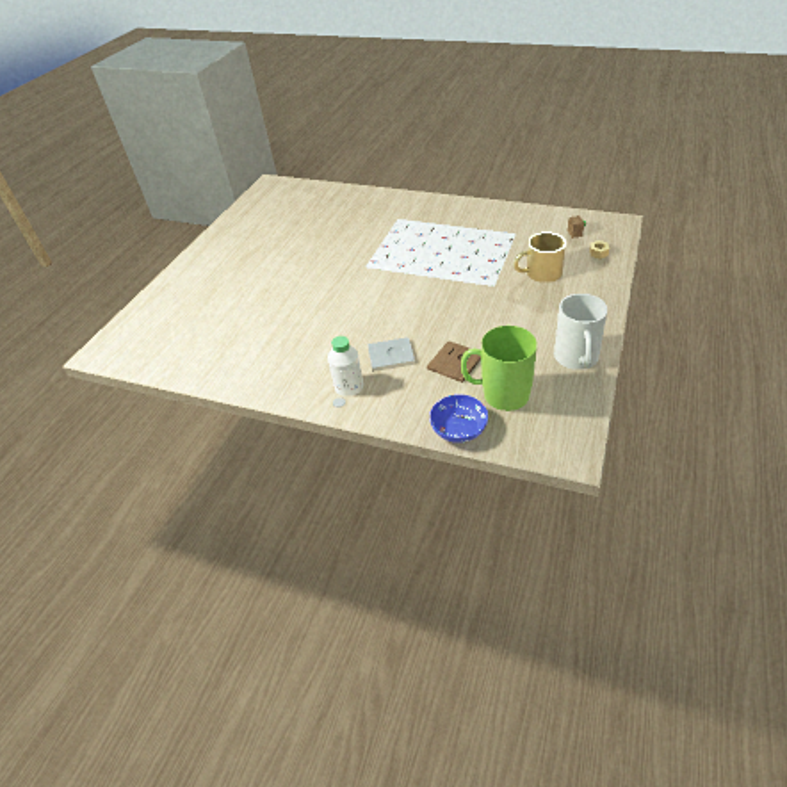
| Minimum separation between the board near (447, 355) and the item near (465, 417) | 5.8 centimeters |
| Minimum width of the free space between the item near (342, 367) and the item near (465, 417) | 15.0 centimeters |
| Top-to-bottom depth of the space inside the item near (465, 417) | 2.7 centimeters |
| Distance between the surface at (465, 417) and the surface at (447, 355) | 15.4 centimeters |
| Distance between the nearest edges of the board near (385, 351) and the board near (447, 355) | 2.6 centimeters |
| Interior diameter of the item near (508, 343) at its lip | 8.8 centimeters |
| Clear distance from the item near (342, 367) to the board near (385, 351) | 2.6 centimeters |
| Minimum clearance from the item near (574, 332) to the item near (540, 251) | 18.7 centimeters |
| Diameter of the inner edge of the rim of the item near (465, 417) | 9.4 centimeters |
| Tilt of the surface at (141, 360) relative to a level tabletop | 0 degrees |
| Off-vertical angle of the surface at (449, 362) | 89 degrees |
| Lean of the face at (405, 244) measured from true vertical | 90 degrees |
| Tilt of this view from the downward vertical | 44 degrees |
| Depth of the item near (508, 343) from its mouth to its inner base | 11.7 centimeters |
